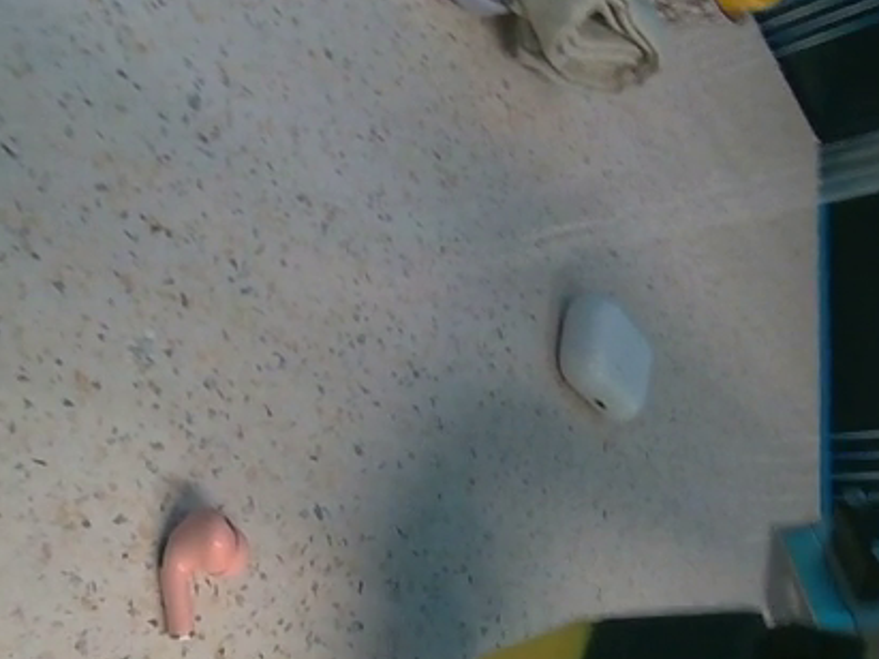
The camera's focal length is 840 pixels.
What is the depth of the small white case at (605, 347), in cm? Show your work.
True size ≈ 5.3 cm
Edge pixels: (605, 294), (605, 416)
Apparent size = 416 - 294 = 122 px
Depth = focal length * true size / apparent size = 840 * 5.3 / 122 = 36.5 cm
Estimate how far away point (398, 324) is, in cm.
27.9
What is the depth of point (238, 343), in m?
0.227
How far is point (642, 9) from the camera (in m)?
0.317
